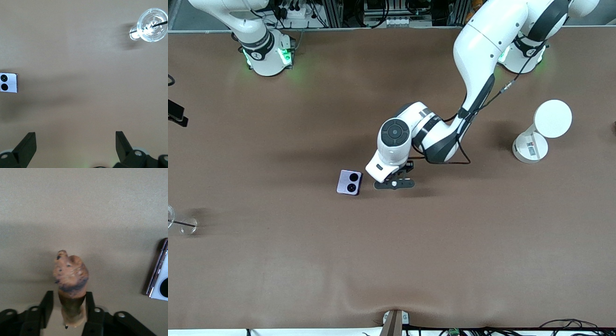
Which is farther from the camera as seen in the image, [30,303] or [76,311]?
[30,303]

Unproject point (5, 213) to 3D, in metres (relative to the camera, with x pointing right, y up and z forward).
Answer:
(-0.096, 0.047, 0.161)

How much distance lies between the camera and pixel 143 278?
196 millimetres

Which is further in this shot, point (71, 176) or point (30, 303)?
point (30, 303)

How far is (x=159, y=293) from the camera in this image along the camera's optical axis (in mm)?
186

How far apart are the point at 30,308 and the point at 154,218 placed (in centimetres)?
18.0

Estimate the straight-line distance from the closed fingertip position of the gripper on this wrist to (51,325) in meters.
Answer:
0.065

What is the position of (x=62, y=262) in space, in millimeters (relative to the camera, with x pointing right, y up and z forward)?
(-18, -8, 113)

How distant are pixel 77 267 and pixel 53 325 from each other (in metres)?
0.133

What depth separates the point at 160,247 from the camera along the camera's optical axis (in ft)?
0.619

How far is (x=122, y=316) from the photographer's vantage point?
10.7 cm

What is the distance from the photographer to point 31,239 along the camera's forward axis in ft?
0.560

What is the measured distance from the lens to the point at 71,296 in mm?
126

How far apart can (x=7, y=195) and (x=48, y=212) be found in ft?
0.169

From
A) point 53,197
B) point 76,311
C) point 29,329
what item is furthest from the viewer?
point 53,197

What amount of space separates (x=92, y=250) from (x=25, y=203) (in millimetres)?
102

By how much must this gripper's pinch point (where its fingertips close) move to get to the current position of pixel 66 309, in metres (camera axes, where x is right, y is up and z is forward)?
(-0.001, 0.005, -0.024)

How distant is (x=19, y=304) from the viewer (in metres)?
0.187

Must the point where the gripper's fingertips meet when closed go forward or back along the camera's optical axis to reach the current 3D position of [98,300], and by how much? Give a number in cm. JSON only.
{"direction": "forward", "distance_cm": 3.4}

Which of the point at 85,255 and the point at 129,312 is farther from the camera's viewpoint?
the point at 129,312

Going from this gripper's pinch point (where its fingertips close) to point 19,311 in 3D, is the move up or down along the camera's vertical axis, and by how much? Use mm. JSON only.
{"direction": "down", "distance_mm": 22}

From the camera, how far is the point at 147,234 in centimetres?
18.3

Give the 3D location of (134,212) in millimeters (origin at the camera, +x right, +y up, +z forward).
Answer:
(64, 51, 176)

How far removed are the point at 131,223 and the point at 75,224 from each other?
72 millimetres

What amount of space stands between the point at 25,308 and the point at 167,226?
227 mm

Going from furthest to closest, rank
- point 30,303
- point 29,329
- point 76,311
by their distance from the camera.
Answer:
point 30,303, point 76,311, point 29,329

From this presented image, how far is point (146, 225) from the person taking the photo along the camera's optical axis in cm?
18.1
